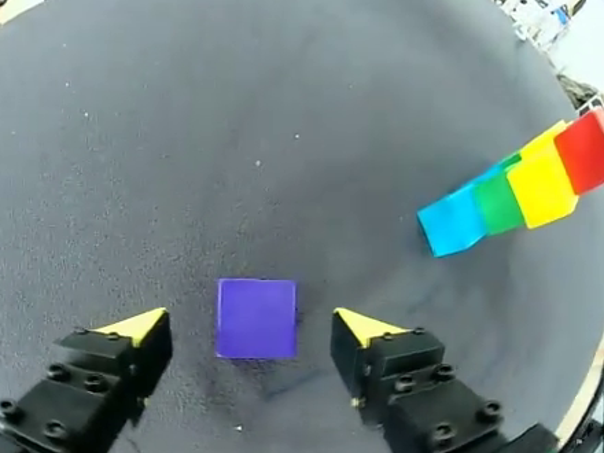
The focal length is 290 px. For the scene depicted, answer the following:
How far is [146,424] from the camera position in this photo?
0.099 m

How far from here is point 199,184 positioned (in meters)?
0.135

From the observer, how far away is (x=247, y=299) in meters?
0.101

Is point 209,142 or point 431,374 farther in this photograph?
point 209,142

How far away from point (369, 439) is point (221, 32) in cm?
27.1

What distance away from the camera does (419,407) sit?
5.8 cm

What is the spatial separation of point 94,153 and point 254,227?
97 millimetres

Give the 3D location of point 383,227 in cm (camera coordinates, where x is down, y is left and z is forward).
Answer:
(0.1, -4.5, 15.5)

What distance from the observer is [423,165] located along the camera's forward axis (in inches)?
6.85

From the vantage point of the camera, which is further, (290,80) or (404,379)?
(290,80)

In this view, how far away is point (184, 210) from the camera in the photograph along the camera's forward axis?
0.426 feet

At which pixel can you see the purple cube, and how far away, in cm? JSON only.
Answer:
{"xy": [256, 316], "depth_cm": 10.0}

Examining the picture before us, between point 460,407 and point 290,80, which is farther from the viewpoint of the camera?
point 290,80

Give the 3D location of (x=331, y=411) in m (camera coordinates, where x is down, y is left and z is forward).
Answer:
(0.092, -0.018, 0.124)

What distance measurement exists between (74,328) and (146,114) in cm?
12.1

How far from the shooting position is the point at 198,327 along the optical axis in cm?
11.9

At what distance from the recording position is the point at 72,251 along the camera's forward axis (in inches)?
4.29
